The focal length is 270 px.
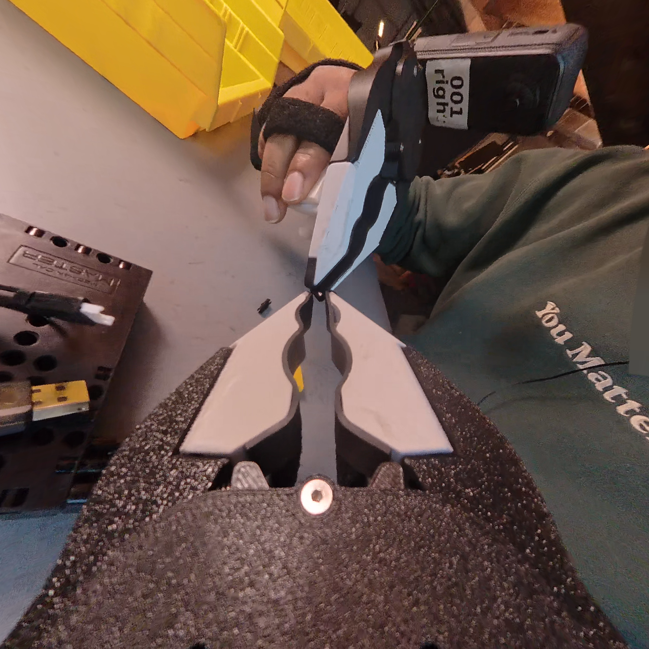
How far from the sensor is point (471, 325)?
0.281 meters

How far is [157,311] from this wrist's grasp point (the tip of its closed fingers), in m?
0.099

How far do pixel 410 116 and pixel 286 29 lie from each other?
38.0cm

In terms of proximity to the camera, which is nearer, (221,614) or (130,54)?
(221,614)

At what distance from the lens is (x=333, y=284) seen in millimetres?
155

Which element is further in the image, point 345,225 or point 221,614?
point 345,225

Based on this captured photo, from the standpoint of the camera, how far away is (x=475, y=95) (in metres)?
0.166

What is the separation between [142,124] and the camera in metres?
0.238

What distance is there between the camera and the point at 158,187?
0.212m

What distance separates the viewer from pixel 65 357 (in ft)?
0.335

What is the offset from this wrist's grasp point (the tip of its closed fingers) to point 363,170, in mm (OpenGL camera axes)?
(21, 69, 6)

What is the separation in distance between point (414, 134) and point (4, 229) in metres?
0.228

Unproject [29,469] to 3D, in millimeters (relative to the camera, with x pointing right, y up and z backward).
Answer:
(-90, -44, -83)

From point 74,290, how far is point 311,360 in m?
0.151

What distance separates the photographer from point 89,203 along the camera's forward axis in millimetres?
166

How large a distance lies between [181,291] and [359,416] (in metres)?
0.154

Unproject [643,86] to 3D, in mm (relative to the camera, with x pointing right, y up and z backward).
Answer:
(3554, 2653, -3037)

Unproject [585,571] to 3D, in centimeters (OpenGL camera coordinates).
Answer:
(16.6, -15.8, -17.4)

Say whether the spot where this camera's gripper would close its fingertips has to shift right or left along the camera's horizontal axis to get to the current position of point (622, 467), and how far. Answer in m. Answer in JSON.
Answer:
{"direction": "right", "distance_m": 0.197}

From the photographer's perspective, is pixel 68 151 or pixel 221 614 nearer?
pixel 221 614

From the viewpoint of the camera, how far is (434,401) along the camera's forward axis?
7.7 cm

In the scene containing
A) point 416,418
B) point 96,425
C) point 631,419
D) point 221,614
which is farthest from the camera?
point 631,419

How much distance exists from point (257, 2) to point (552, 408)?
0.633 m

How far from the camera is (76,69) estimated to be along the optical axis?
0.716ft

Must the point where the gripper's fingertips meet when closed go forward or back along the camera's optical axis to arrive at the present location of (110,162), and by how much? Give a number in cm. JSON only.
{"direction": "forward", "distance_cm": 4.0}

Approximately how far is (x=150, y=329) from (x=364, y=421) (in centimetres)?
13.7

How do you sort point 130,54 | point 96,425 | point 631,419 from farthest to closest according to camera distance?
1. point 130,54
2. point 631,419
3. point 96,425
